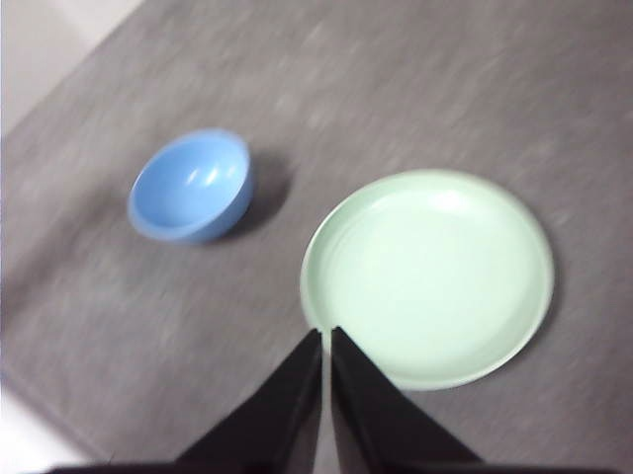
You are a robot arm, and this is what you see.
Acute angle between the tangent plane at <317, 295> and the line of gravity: 48 degrees
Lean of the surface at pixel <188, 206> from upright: 67 degrees
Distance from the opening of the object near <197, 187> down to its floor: 5 centimeters
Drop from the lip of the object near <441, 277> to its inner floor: 2 centimeters
